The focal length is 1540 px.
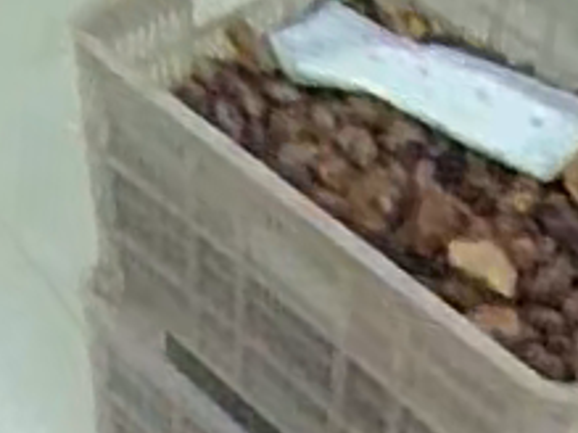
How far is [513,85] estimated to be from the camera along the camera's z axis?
4.681 feet

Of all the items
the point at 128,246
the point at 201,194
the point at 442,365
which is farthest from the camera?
the point at 128,246

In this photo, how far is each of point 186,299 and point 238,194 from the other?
0.596 ft

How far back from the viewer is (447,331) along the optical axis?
110.4cm

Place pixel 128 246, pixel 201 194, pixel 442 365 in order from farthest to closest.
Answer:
pixel 128 246 → pixel 201 194 → pixel 442 365

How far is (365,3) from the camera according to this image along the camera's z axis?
1.547 m

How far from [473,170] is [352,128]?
11.5 cm

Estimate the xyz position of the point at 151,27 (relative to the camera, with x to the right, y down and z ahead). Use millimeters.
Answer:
(-130, -179, 1479)

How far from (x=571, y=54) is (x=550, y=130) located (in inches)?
5.30

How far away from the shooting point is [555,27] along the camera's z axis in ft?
4.863

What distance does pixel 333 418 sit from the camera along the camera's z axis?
1.301 meters

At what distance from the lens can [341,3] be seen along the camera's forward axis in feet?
5.040

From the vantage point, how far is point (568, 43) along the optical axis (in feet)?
4.872

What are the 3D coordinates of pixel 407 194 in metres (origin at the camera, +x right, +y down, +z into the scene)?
(0.104, -0.020, 1.344)

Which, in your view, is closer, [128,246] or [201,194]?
[201,194]

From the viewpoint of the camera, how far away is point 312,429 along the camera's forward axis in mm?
1336

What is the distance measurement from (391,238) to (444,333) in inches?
9.55

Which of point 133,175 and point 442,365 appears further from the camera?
point 133,175

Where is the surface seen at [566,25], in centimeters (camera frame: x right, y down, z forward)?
(26.8, -18.5, 147.3)

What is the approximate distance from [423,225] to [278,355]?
0.551 ft

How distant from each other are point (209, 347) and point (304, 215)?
0.838ft

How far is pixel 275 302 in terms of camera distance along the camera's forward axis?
4.252 ft
